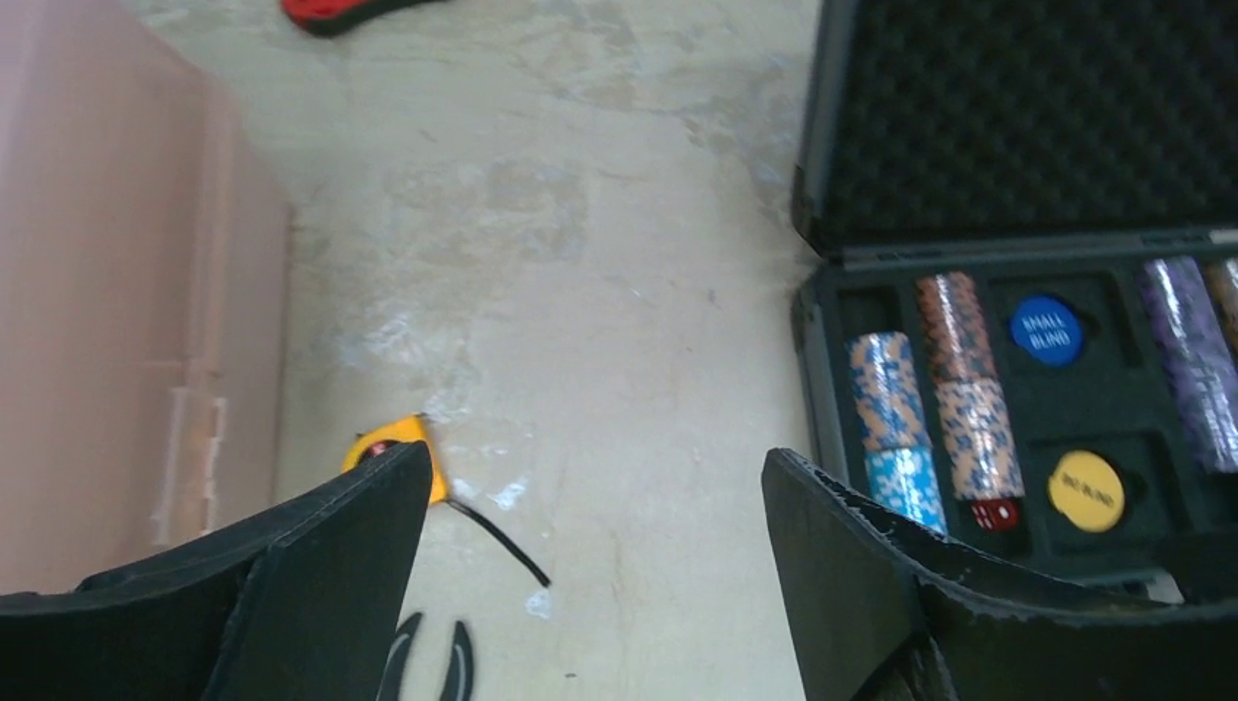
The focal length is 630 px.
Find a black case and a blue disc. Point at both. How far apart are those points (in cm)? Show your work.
Black case: at (1021, 145), depth ≈ 39.7 cm
Blue disc: at (1046, 329), depth ≈ 42.2 cm
Gap across the image ≈ 12.0 cm
Depth gap = 42.2 − 39.7 = 2.5 cm
Straight-line distance = √(gap across the image² + depth gap²) = √(12.0² + 2.5²) = 12.3 cm
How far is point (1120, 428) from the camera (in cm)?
38.9
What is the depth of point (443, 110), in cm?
46.8
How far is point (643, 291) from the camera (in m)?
0.445
